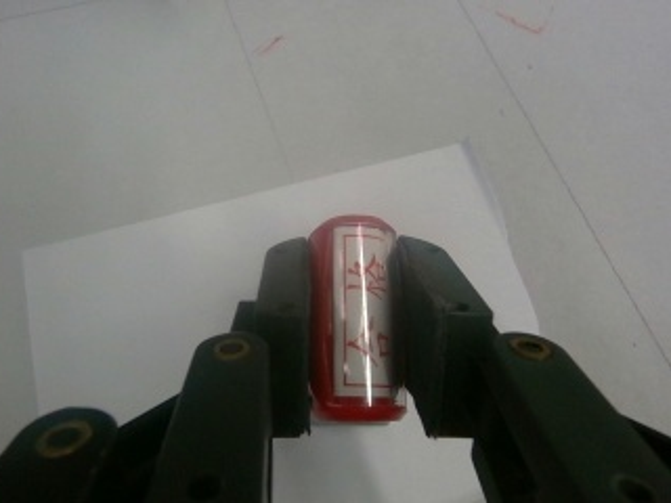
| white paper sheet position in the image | (141,304) |
